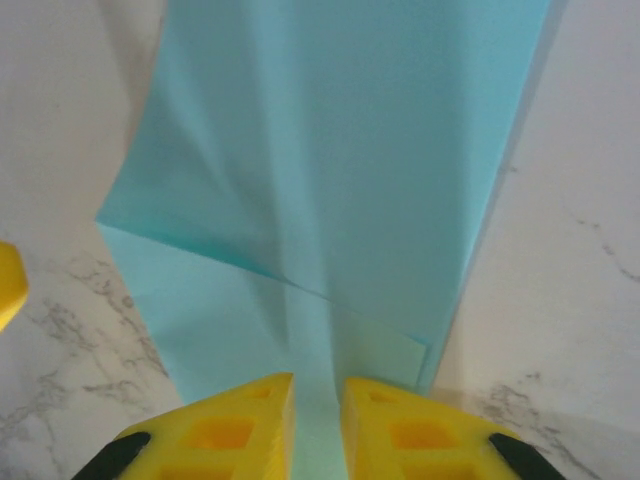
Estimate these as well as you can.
range to the sheet at (330, 150)	92 millimetres
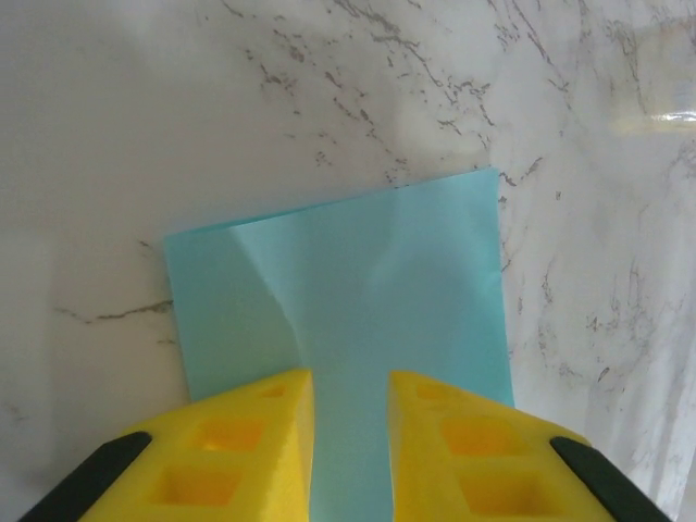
range to the spot at pixel (264, 249)	80 millimetres
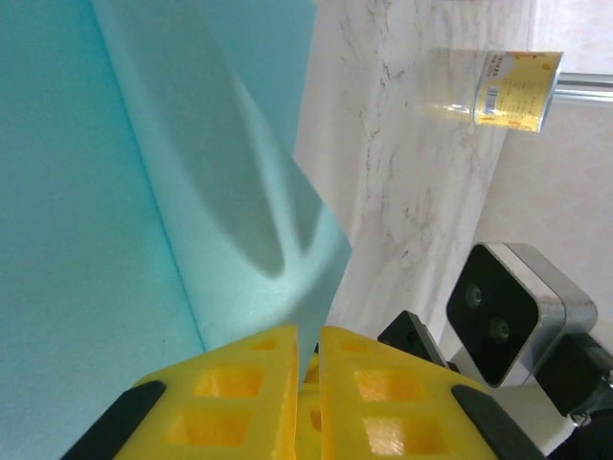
range to the spot at pixel (99, 391)	92 millimetres
